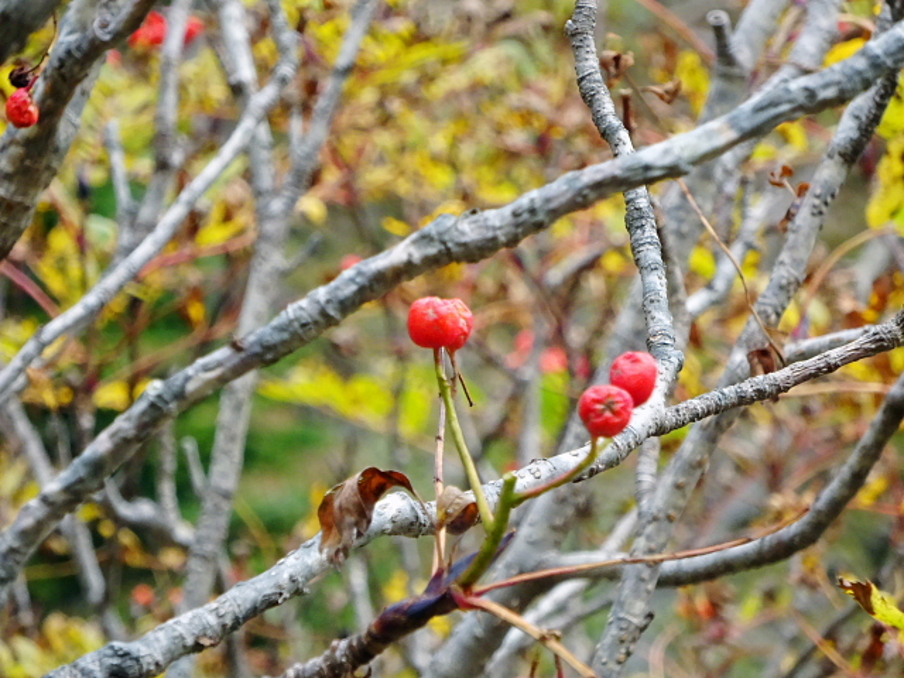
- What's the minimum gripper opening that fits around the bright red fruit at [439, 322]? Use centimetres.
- 1.2 centimetres
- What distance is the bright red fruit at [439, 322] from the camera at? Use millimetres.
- Somewhere near 250 millimetres.
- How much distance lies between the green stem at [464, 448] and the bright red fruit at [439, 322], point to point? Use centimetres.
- Somewhere around 3.6 centimetres.
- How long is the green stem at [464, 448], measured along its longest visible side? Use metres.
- About 0.028 metres, I think.
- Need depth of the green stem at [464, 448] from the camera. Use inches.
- Somewhere near 8.7 inches.
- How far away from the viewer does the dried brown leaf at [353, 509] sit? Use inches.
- 9.1 inches, roughly.
